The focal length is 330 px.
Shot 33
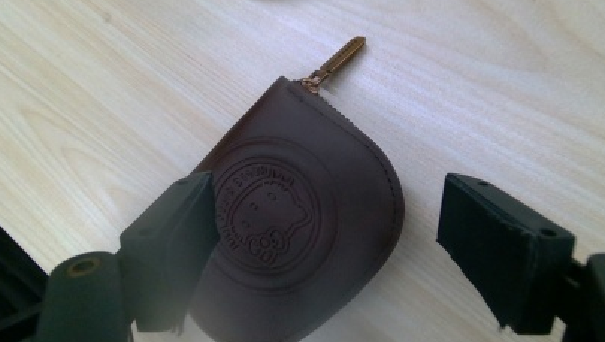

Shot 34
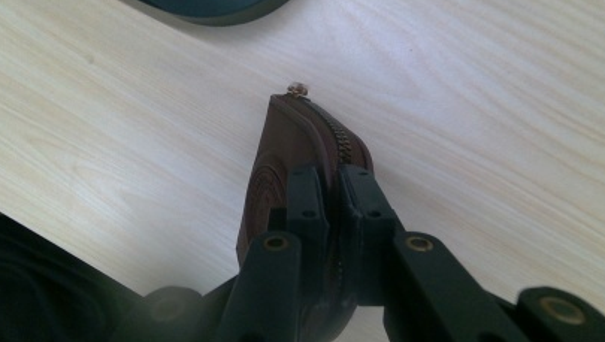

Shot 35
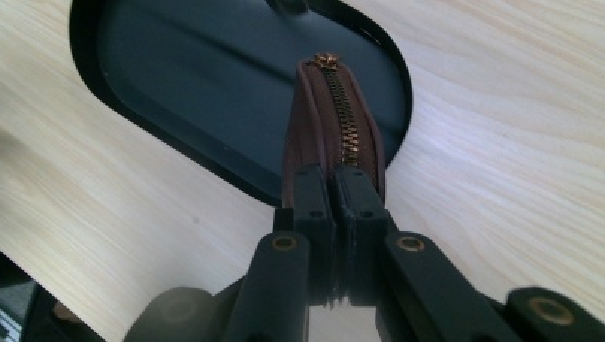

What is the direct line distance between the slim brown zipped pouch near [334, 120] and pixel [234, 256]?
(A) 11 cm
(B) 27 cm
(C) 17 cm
(C) 17 cm
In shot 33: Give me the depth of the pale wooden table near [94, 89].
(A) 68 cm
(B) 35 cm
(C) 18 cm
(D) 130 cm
(C) 18 cm
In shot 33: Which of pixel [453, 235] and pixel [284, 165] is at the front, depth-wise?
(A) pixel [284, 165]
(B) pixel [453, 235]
(B) pixel [453, 235]
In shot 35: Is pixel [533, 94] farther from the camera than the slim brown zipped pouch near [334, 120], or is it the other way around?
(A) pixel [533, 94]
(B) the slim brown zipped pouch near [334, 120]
(A) pixel [533, 94]
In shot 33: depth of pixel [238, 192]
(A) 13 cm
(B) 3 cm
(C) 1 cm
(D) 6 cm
(A) 13 cm
